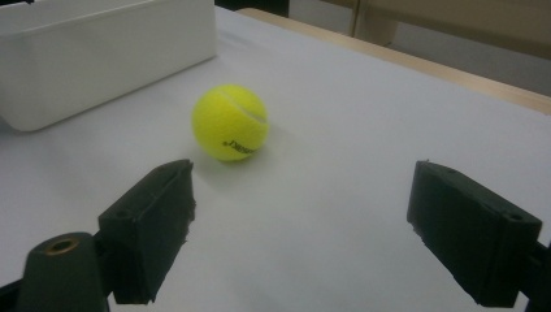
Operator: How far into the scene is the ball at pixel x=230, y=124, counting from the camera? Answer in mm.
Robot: 221 mm.
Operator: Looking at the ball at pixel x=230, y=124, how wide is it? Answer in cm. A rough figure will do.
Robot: 6 cm.
